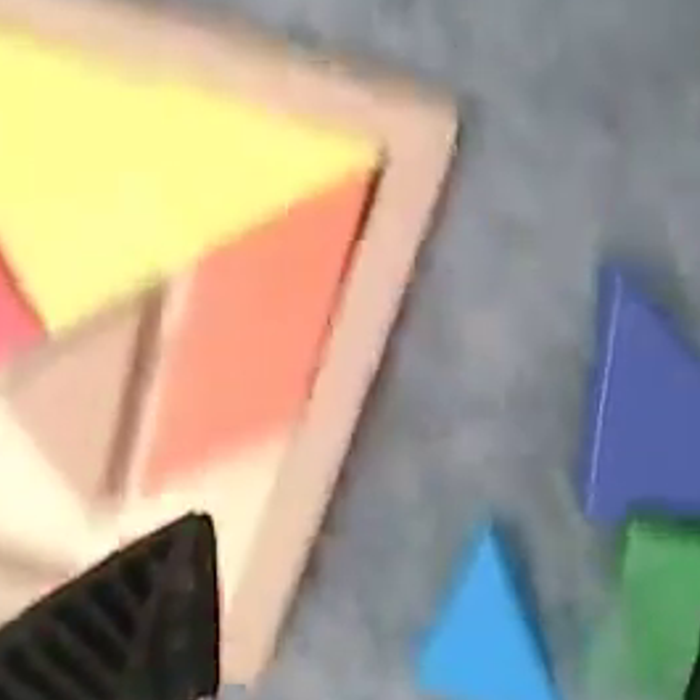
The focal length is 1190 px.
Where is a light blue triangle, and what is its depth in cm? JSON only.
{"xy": [497, 632], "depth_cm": 23.1}
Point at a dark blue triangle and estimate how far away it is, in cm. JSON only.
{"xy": [664, 423], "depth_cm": 22.0}
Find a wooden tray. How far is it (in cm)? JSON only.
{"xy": [410, 196], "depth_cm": 21.1}
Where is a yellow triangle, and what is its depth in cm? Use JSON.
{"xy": [91, 170], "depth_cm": 21.3}
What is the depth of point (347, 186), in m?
0.210
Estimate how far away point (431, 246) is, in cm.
22.2
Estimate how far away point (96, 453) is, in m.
0.227
